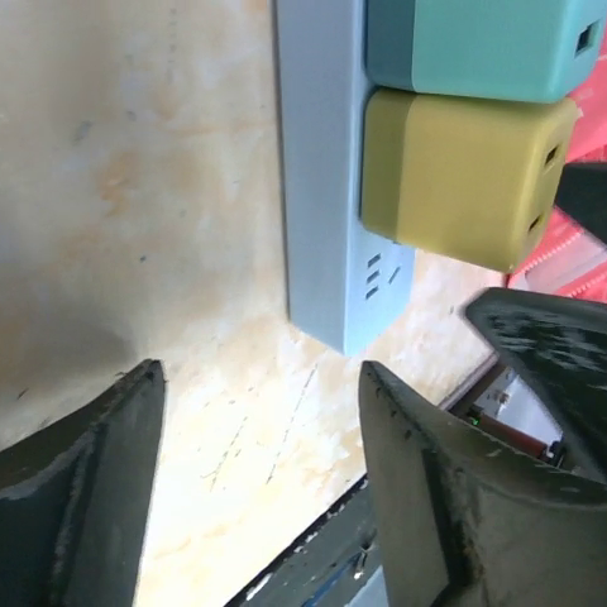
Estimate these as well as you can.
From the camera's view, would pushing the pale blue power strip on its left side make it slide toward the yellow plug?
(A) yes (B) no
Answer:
(A) yes
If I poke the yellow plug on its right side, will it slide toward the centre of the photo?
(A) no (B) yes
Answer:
(B) yes
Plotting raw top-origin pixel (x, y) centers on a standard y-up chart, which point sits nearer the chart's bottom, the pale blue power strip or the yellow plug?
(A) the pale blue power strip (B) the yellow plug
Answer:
(B) the yellow plug
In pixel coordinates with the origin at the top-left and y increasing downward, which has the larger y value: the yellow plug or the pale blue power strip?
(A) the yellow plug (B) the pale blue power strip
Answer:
(B) the pale blue power strip
